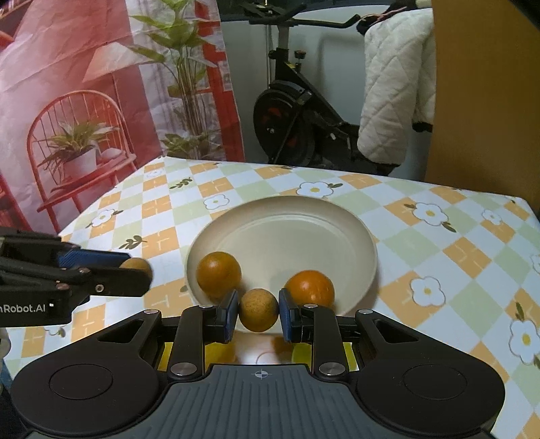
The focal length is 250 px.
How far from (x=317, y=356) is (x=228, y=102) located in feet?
3.835

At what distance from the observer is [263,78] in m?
1.385

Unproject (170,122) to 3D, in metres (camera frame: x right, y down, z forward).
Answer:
(-0.369, -0.470, 0.925)

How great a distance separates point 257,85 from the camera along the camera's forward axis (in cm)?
139.4

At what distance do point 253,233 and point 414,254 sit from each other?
197mm

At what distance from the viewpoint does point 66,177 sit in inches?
29.14

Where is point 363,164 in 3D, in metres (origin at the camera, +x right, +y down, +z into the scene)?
(0.449, -0.307, 0.987)

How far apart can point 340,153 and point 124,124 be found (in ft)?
3.040

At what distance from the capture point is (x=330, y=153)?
112.2 cm

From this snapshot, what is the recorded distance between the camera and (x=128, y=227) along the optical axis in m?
0.383

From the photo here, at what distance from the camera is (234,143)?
114.6 cm

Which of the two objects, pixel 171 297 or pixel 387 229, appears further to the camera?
pixel 387 229

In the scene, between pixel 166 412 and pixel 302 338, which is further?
pixel 302 338

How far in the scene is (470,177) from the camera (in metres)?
0.401

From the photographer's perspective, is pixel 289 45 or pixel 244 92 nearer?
pixel 289 45

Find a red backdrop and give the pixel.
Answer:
(84, 84)

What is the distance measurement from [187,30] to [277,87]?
1.786ft

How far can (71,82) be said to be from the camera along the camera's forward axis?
580mm

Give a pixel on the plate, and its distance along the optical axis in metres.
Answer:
(287, 223), 0.314 metres
